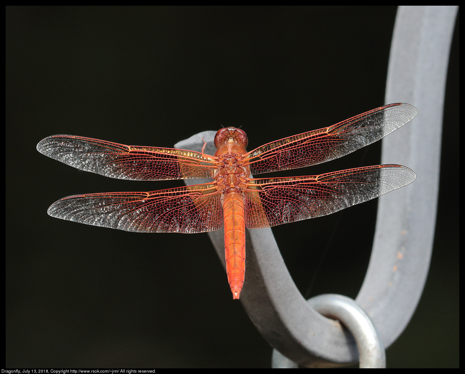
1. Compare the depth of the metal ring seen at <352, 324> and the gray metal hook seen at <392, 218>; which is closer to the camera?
metal ring
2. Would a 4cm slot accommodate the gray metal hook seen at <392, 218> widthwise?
No
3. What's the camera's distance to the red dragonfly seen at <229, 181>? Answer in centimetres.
13.6
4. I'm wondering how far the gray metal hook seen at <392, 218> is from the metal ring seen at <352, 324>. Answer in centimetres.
3.4
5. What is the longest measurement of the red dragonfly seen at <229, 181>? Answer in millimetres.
82
